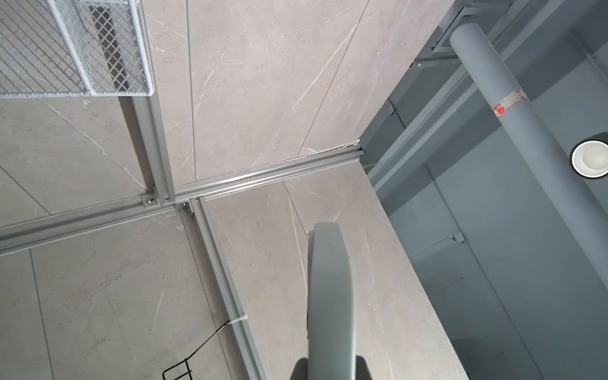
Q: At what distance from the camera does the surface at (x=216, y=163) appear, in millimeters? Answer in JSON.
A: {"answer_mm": 675}
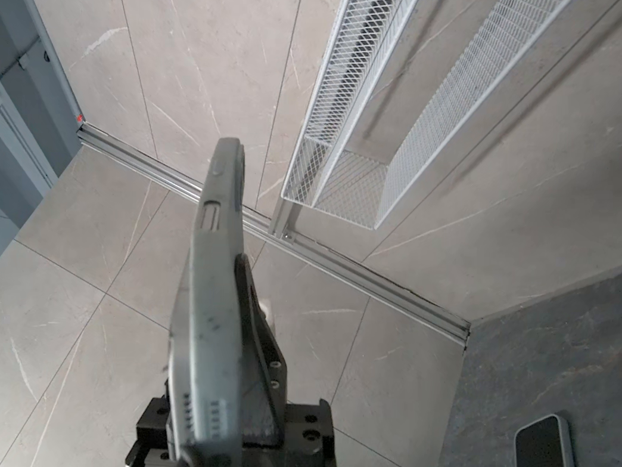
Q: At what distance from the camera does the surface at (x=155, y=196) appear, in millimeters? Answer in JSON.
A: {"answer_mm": 874}
